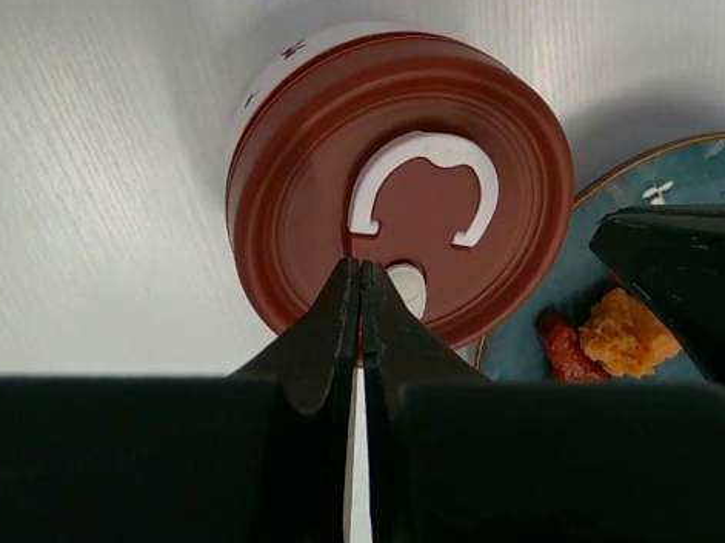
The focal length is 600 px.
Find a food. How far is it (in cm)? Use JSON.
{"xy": [624, 336], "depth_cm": 28.2}
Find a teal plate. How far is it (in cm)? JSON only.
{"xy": [719, 166], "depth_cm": 27.5}
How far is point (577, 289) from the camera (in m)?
0.296
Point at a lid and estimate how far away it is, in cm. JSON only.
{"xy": [402, 151], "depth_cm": 17.7}
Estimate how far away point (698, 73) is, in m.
0.276
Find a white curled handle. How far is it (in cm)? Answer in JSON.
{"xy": [442, 149], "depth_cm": 18.1}
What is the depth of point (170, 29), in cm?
20.8
